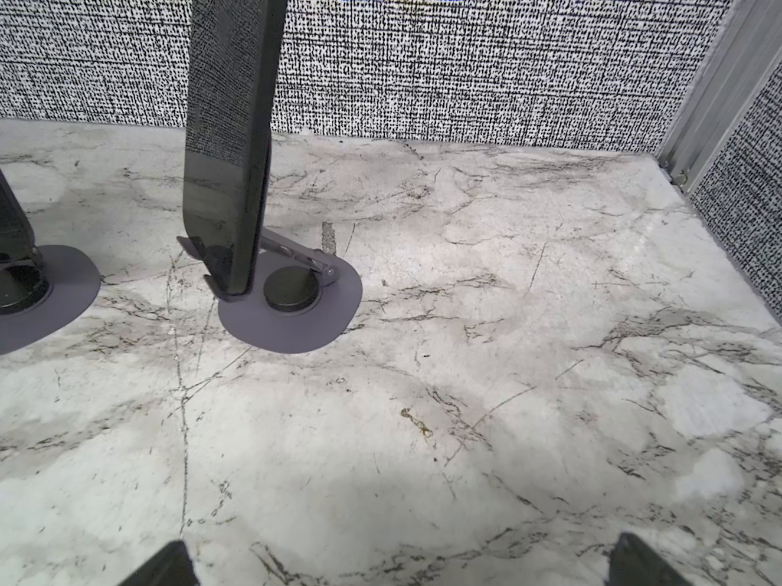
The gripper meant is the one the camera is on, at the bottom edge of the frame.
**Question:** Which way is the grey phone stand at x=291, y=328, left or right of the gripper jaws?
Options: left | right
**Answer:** left

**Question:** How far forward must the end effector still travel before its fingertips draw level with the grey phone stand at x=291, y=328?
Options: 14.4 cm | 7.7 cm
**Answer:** 14.4 cm

